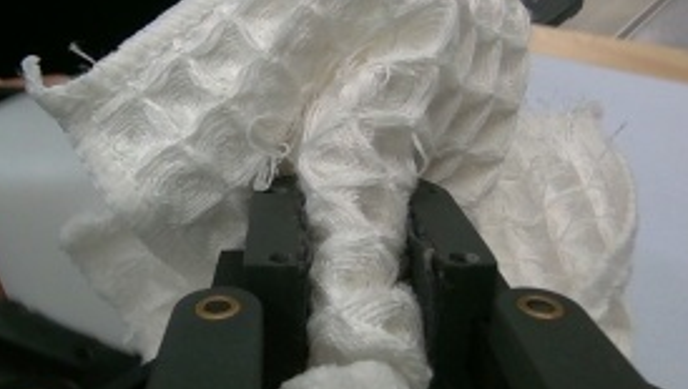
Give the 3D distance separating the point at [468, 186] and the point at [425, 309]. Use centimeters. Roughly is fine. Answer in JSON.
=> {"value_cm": 5}
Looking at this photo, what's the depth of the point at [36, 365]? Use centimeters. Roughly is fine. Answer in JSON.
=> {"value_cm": 11}
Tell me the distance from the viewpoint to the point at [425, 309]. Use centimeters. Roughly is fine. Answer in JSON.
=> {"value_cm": 8}
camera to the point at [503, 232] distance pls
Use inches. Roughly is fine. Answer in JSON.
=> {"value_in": 5}
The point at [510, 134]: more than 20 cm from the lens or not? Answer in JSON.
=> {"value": false}
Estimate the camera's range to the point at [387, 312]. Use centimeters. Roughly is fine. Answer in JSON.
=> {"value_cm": 8}
